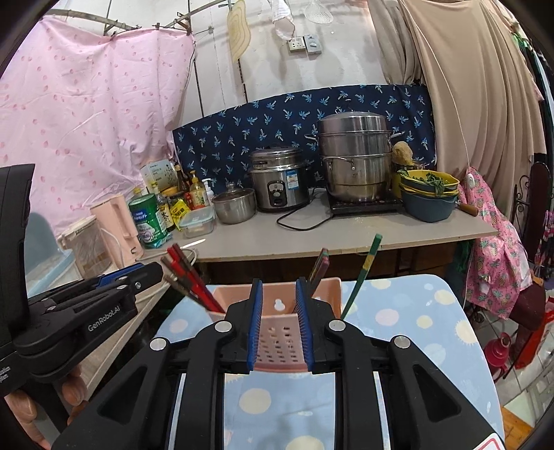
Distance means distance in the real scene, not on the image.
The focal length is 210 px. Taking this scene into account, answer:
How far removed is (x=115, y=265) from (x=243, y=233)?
1.554 ft

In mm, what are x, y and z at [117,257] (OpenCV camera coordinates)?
(-524, 81, 553)

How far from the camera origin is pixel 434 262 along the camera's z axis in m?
0.669

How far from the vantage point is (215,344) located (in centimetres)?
6.6

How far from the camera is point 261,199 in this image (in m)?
0.896

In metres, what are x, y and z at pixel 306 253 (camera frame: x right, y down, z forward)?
(0.077, 0.059, 0.592)

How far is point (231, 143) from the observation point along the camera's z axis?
3.521ft

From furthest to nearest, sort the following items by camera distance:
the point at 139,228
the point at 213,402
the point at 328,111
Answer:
1. the point at 328,111
2. the point at 139,228
3. the point at 213,402

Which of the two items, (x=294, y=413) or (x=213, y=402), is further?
(x=294, y=413)

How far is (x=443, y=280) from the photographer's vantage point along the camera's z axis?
1.304ft

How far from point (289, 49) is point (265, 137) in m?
0.557

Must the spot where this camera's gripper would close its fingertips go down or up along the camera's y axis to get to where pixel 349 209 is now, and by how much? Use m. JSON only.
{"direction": "up", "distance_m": 0.119}

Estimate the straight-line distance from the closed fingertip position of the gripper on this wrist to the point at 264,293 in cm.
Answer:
19.4

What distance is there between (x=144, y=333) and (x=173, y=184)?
0.865 metres

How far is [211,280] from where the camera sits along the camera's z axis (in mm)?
852

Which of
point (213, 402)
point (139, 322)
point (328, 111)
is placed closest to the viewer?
point (213, 402)

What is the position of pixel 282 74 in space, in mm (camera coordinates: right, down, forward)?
(19, -873, 955)

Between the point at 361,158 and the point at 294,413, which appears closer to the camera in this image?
the point at 294,413

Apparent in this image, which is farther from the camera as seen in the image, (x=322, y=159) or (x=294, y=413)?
(x=322, y=159)

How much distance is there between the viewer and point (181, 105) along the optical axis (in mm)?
1056

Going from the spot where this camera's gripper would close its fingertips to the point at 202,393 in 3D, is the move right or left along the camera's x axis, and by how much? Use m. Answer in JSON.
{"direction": "left", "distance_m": 0.023}

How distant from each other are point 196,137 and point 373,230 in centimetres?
104.0

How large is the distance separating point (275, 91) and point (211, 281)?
1032 mm

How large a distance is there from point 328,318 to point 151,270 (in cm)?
14.3

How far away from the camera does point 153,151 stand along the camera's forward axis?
3.145 feet

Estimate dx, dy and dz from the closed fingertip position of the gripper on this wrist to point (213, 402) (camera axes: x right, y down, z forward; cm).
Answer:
(-1.9, 1.1, -8.6)

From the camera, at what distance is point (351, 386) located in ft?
0.157
